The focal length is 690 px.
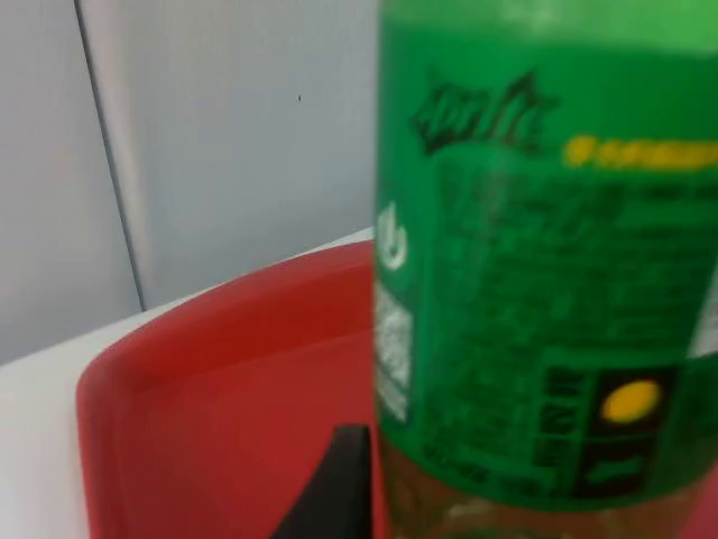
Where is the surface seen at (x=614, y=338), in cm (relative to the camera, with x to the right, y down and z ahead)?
(2.9, 0.7, 8.1)

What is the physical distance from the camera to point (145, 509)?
0.213 m

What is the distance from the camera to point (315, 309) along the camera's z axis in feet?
0.982

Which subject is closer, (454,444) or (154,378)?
(454,444)

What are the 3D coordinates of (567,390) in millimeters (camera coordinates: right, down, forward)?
(25, 13, 86)

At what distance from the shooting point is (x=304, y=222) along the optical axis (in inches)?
16.45

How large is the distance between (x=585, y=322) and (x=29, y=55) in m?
0.276

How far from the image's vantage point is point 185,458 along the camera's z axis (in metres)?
0.238

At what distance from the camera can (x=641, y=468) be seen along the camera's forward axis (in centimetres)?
9.4

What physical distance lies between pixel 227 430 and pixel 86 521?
0.178ft

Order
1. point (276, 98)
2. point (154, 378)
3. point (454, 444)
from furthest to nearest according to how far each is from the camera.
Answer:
point (276, 98) → point (154, 378) → point (454, 444)

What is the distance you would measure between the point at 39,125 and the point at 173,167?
0.066m

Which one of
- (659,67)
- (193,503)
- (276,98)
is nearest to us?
(659,67)

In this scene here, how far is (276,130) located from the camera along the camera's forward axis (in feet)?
1.239

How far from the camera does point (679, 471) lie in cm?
9.7

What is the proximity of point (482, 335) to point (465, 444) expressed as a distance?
2.0 centimetres

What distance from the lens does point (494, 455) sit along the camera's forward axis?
9.5 cm

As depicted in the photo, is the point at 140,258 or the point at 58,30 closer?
the point at 58,30

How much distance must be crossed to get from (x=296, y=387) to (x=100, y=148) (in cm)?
14.6

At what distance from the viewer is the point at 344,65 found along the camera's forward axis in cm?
39.2

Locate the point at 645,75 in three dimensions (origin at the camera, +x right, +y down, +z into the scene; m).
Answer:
(0.027, -0.019, 0.065)

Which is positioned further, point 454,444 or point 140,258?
point 140,258

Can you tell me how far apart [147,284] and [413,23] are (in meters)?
0.308
